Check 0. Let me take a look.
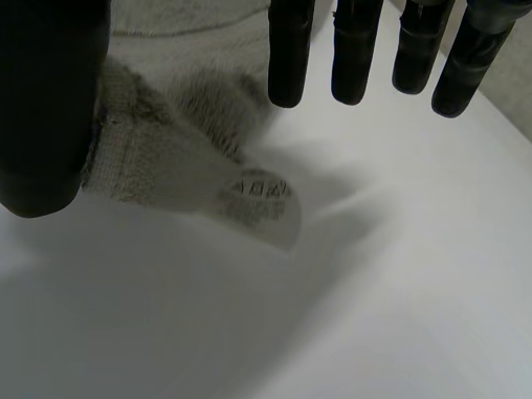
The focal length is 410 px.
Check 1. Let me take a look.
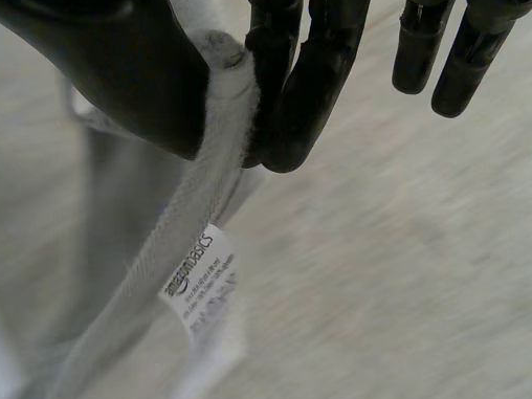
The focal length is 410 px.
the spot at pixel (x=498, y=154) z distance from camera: 556 mm.
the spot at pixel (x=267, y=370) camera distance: 516 mm.
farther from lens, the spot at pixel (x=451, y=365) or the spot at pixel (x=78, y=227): The spot at pixel (x=78, y=227).
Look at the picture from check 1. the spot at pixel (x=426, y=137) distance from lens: 577 mm.
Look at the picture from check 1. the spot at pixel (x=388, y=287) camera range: 526 mm.
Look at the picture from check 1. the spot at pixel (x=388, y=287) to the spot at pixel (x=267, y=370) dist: 187 mm.
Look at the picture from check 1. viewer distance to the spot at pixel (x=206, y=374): 526 mm.
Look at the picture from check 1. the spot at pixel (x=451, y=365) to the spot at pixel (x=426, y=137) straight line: 307 mm.
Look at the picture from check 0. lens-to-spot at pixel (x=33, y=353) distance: 206 mm.
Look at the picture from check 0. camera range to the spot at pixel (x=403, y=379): 269 mm.
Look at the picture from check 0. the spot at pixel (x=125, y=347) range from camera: 222 mm.
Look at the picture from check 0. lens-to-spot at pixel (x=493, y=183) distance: 435 mm.
